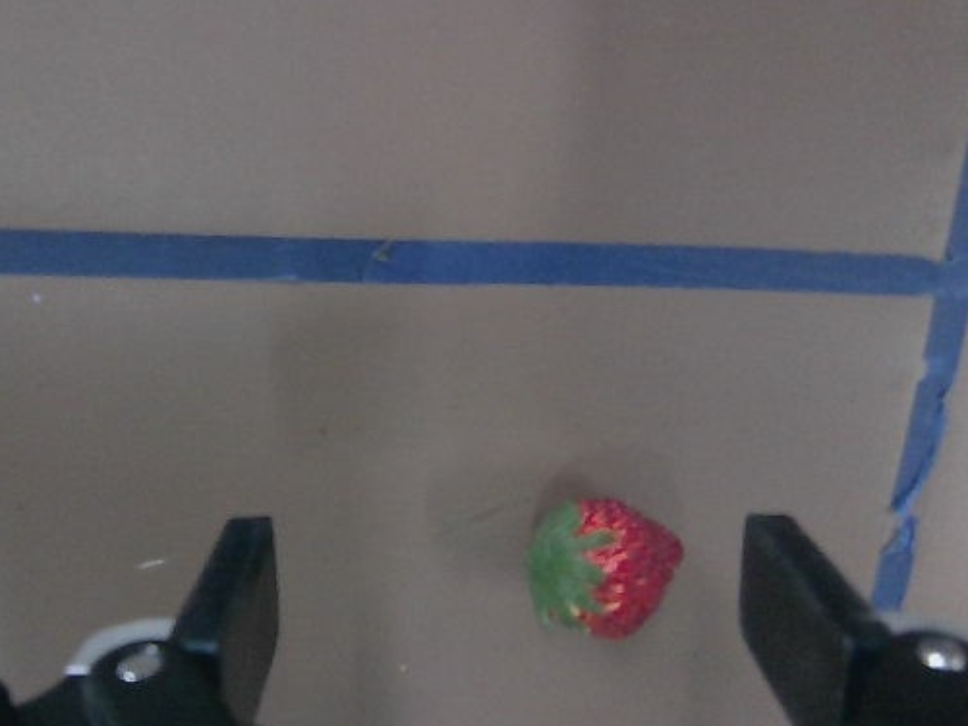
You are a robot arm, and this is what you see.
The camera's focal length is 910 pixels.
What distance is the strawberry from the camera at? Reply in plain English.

I'd estimate 7.8 inches.

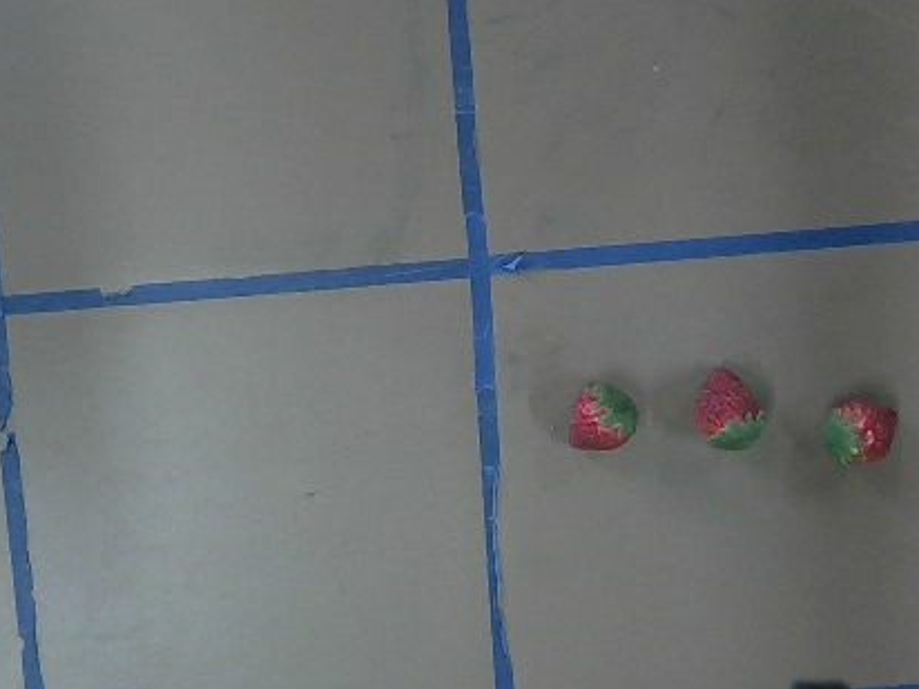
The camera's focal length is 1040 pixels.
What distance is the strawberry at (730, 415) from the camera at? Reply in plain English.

I'd estimate 19.4 inches.

